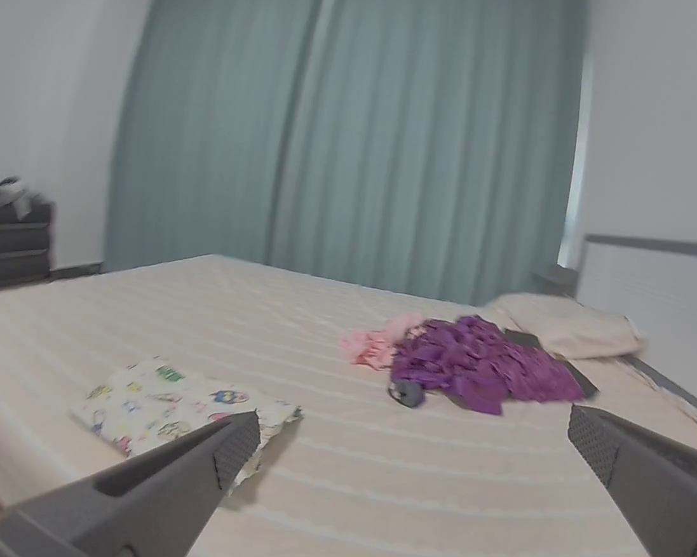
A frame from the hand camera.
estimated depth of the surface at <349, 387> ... 0.68 metres.
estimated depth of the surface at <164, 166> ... 2.22 metres.
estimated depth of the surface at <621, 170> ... 1.13 metres.
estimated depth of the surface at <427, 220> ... 1.86 metres.
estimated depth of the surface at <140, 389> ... 0.47 metres.
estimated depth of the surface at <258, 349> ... 0.79 metres.
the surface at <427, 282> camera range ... 1.92 metres.
